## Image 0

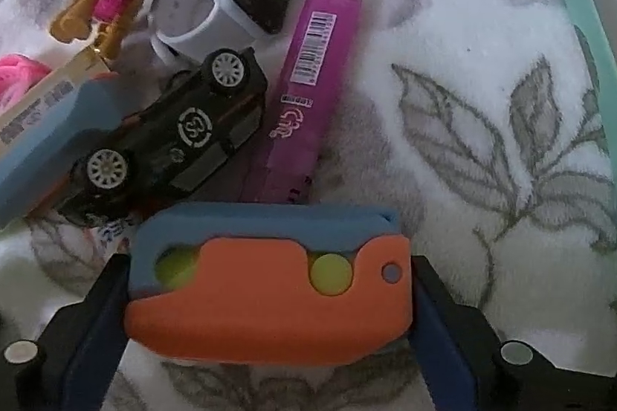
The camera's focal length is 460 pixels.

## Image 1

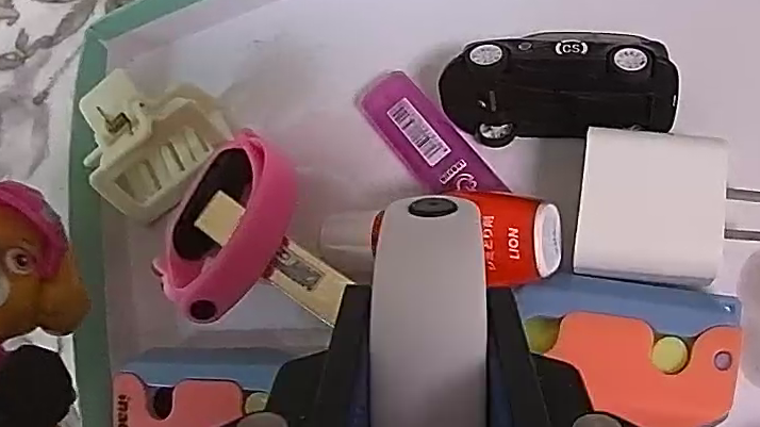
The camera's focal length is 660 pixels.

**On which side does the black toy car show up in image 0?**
left

